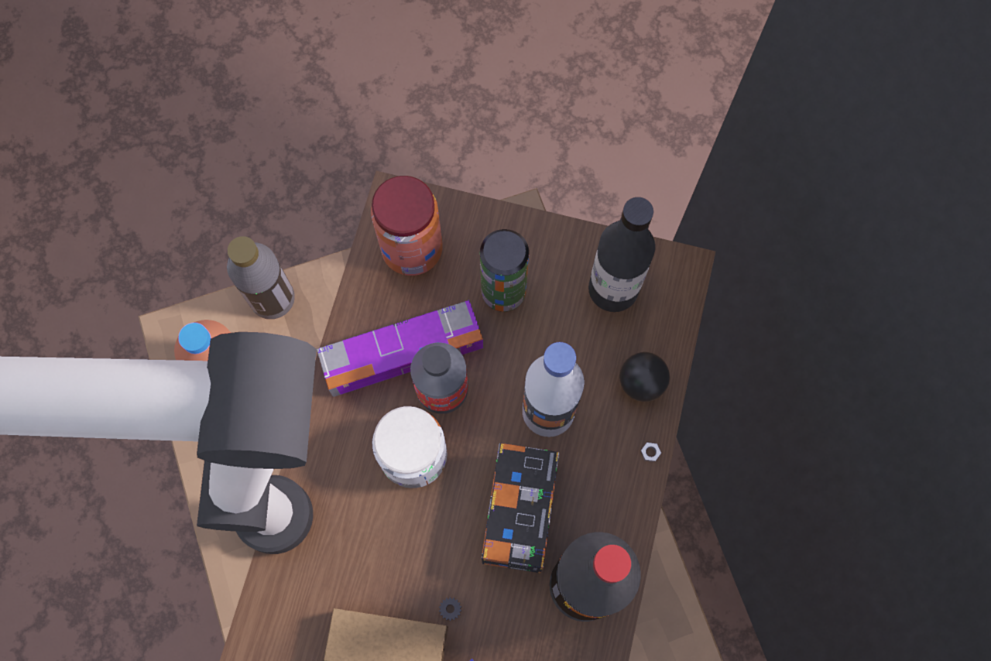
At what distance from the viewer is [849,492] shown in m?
1.331

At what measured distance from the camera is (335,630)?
111.2 centimetres

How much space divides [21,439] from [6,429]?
1644mm

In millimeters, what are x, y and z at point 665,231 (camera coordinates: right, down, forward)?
(363, -211, 2276)

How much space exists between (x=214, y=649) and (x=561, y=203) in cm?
114.4

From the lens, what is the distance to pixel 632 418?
48.07 inches

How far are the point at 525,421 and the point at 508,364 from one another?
0.072 metres

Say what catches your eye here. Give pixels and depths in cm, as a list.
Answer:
- can (504,269): 113.1 cm

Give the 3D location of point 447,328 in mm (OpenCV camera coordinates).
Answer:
(-54, -2, 1214)

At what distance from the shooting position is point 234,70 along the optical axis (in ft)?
7.841

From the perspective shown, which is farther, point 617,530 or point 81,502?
point 81,502

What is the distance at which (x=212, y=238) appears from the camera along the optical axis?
2272 millimetres

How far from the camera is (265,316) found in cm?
124.8

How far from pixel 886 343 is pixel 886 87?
0.933ft

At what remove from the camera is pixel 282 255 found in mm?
2261

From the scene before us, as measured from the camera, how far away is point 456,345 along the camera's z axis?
120.8 centimetres

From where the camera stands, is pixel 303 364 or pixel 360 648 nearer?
pixel 303 364

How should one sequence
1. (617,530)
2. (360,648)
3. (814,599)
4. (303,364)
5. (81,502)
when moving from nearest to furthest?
(303,364), (360,648), (617,530), (814,599), (81,502)
